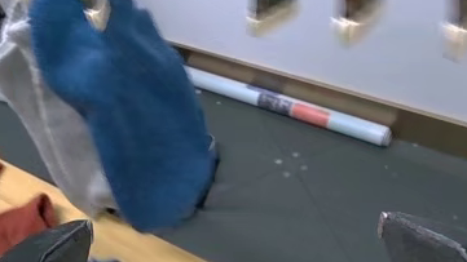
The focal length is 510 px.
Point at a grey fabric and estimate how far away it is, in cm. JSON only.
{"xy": [57, 129], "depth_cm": 34.7}
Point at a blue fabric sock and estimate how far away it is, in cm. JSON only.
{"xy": [120, 75], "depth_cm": 28.5}
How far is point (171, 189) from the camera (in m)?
0.330
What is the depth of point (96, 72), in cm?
27.6
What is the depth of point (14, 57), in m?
0.314
